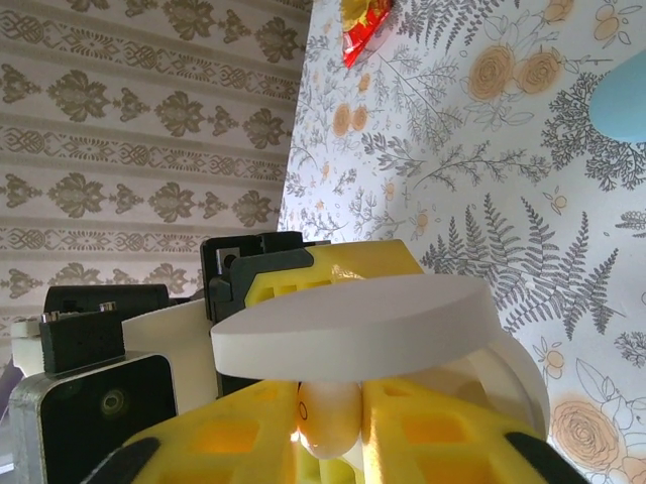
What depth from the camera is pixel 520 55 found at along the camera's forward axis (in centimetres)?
27.6

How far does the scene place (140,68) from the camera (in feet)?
1.853

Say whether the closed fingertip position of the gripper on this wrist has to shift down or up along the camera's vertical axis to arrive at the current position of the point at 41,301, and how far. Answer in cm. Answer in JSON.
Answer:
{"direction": "down", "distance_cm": 5.8}

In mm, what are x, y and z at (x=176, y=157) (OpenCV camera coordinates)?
(-239, -134, 626)

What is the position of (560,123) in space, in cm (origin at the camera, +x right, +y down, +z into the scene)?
(15.0, -7.6, 24.9)

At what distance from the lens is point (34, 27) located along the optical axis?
19.66 inches

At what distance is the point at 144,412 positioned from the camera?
0.127 m

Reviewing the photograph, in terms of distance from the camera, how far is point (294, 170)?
0.602 meters

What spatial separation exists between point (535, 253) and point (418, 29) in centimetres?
23.9

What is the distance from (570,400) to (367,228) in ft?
0.807

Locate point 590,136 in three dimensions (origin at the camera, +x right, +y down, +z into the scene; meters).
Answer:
(0.159, -0.063, 0.234)

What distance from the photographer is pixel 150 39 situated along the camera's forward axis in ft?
1.834

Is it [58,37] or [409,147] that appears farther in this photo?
[58,37]

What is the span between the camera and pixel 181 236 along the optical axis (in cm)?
66.9

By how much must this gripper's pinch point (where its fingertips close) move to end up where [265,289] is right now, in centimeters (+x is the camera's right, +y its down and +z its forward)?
(-2.1, -2.0, 3.5)

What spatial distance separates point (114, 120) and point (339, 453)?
0.618 m

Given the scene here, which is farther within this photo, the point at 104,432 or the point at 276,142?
the point at 276,142

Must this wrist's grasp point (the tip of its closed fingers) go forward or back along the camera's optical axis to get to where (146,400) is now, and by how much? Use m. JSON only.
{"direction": "forward", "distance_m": 0.034}

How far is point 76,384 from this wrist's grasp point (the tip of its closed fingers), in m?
0.075

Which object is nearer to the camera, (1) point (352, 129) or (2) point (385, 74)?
(2) point (385, 74)

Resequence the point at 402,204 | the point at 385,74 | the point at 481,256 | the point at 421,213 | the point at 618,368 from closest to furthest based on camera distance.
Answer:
the point at 618,368
the point at 481,256
the point at 421,213
the point at 402,204
the point at 385,74

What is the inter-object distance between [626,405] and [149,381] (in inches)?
9.54

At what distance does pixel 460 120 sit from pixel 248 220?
1.543ft

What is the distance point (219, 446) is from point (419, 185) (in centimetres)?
32.1

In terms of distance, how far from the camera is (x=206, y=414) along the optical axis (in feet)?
0.233

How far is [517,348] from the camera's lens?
0.079m

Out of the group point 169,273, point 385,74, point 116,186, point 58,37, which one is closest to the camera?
point 385,74
